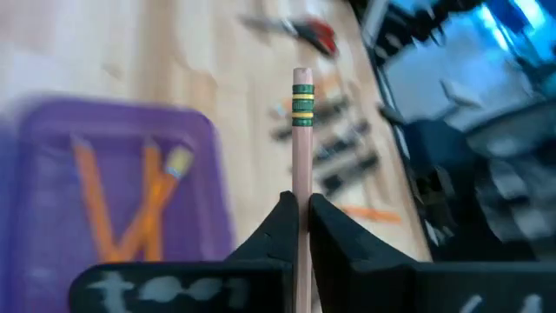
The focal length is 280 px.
Operator: depth of the pale pencil seen at (302, 149)
I need it in cm. Round it.
Robot: It's about 10 centimeters away.
Operator: Which one's further back, the point at (44, 105) or the point at (359, 253)?
Robot: The point at (44, 105) is farther.
Operator: I want to know how far the point at (268, 36) is from the camera. I need it in cm. Round it.
Robot: 41 centimeters, roughly.
Operator: Give me the depth of the point at (228, 51). I need it in cm. Round it.
Robot: 35 centimeters.
Operator: Tell me the distance between the camera and the point at (270, 122). I need it in cm. Round it.
Robot: It's 35 centimeters away.
Operator: What is the Euclidean distance between the pale pencil seen at (302, 149) and the point at (402, 228) (cm)? Round it.
Robot: Around 36 centimeters, point to point.
Operator: Who's farther from the camera here, the point at (402, 228) or the point at (175, 66)?
Robot: The point at (402, 228) is further away.
